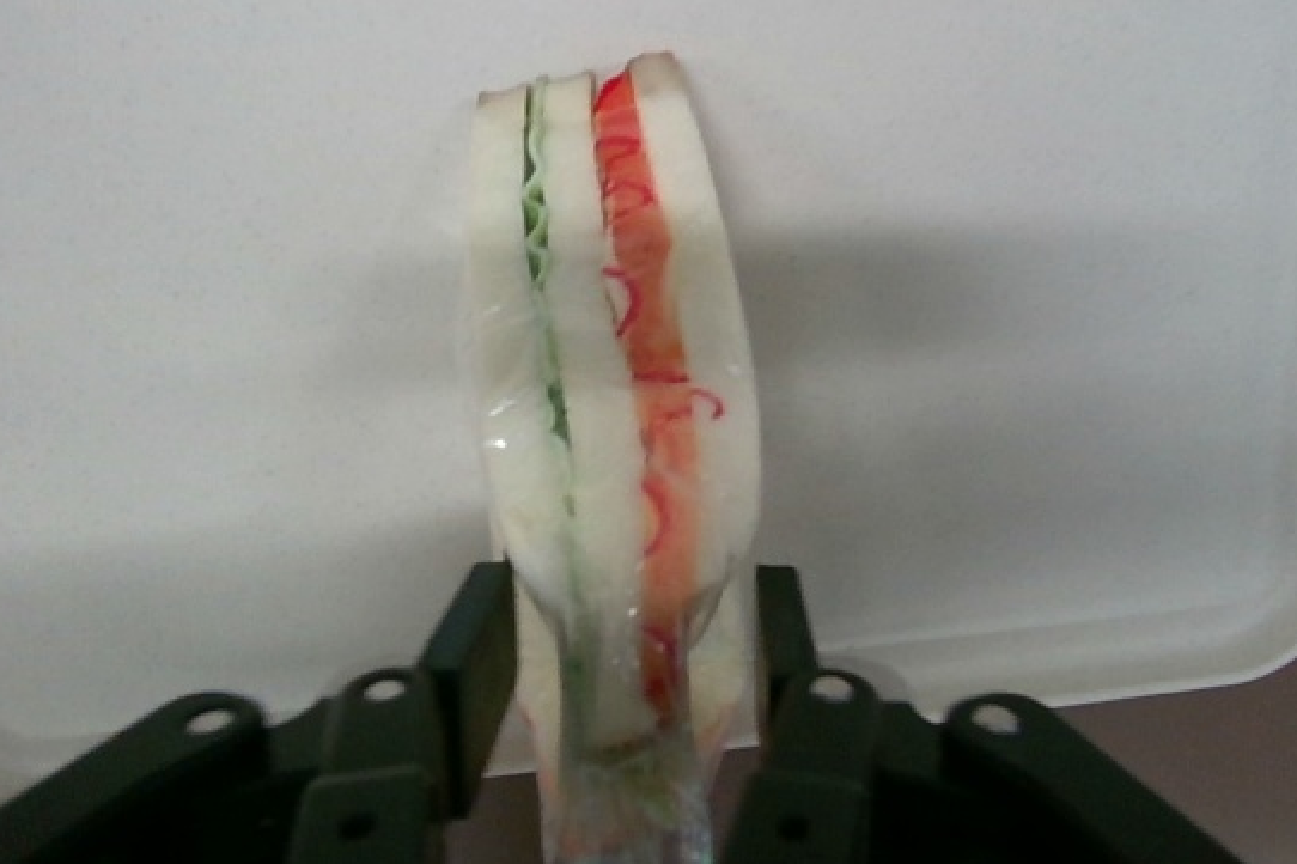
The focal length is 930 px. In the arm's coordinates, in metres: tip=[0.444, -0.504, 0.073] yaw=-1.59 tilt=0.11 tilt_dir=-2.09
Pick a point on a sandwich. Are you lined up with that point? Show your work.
Sandwich: at (611, 422)
Spot straight below the gripper: (638, 611)
Error right in the picture ≈ -0.004 m
Error up in the picture ≈ 0.037 m
Picture right, in the arm's axes = (cos(yaw), sin(yaw)) = (cos(-1.59), sin(-1.59)) = (-0.019, -1.000)
Picture up, in the arm's axes = (-sin(yaw), cos(yaw)) = (1.000, -0.019)
Move = error right * picture right + error up * picture up = -0.004 * (-0.019, -1.000) + 0.037 * (1.000, -0.019) = (0.037, 0.003) m
Target = tip + move = (0.444, -0.504) + (0.037, 0.003) = (0.481, -0.501) m
Length of the move = sqrt(0.037^2 + 0.003^2) = 0.037 m
Lined up (within 0.02 m)? 0.037 >= 0.02, so no
